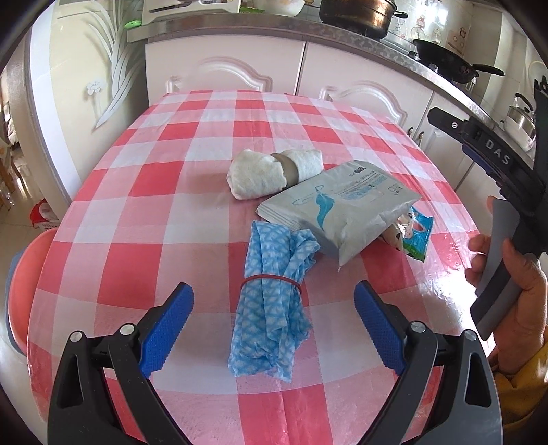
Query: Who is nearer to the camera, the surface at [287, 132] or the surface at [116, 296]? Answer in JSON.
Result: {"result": "surface at [116, 296]"}
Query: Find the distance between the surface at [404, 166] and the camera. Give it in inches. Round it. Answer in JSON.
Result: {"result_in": 12}
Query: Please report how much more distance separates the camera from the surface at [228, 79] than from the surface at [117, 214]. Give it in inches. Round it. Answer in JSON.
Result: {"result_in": 10}
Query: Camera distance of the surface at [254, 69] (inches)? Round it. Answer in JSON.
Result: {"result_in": 16}
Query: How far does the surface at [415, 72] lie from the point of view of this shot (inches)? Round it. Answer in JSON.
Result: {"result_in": 14}
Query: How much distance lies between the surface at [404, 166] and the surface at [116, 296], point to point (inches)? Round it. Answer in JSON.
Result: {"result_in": 16}
